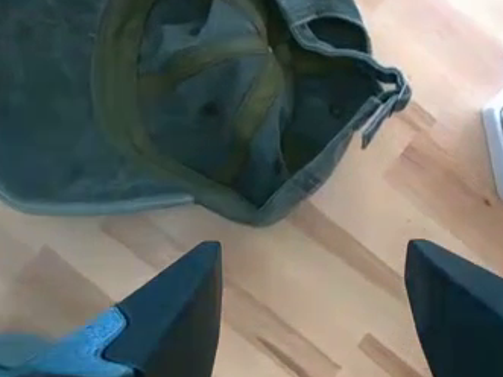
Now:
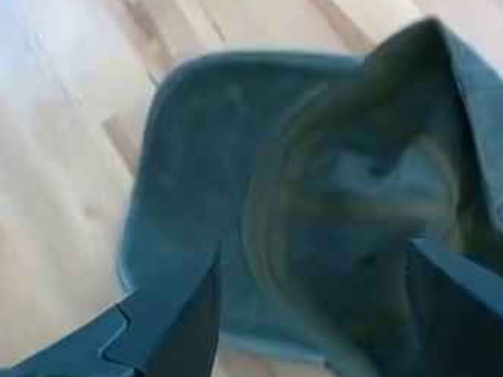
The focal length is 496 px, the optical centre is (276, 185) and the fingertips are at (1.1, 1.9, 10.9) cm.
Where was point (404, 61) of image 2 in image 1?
out of view
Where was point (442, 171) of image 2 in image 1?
[247, 11]
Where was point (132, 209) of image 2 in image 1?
out of view
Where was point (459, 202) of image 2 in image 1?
[268, 34]
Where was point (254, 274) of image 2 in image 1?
[120, 153]
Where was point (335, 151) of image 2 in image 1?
[159, 27]
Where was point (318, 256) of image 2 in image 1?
[170, 121]
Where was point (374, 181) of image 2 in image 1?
[193, 38]
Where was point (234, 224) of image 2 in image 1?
[88, 117]
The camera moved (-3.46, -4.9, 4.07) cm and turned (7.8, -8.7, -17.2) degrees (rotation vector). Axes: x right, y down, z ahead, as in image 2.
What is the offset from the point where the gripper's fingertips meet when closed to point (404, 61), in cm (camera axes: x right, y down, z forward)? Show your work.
Same point in image 1: out of view, so can't triangulate
Estimated depth ~ 27.3 cm
Right of the camera = (x - centre x) * depth / focal length = (404 - 276) * 27.3 / 496 = 7.0 cm
Down from the camera = (y - centre y) * depth / focal length = (61 - 185) * 27.3 / 496 = -6.8 cm
From the fingertips = (right, down, depth) - fingertips = (7.0, -6.8, 27.3) - (1.1, 1.9, 10.9) = (5.9, -8.7, 16.4) cm
Between the fingers? no
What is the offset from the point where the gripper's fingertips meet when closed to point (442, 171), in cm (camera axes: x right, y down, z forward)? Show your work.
Same point in image 1: (247, 11)
Lens distortion: small
With the camera's turn undone = (247, 11) rotated by (-7.8, 8.7, 17.2) degrees = (363, 92)
Parallax in x = 363 - 442 = -79 px
Pixels from centre = 363 - 276 = 87 px
Depth = (focal length * move right - pixels from centre * move ahead) / parallax = (496 * (-3.46) - 87 * 4.07) / (-79) = (-1716.16 - 354.09) / (-79) = -2070.25 / (-79) = 26.2 cm
Right of the camera = (x - centre x) * depth / focal length = (442 - 276) * 26.2 / 496 = 8.8 cm
Down from the camera = (y - centre y) * depth / focal length = (171 - 185) * 26.2 / 496 = -0.7 cm
From the fingertips = (right, down, depth) - fingertips = (8.8, -0.7, 26.2) - (1.1, 1.9, 10.9) = (7.7, -2.6, 15.3) cm
Between the fingers? no
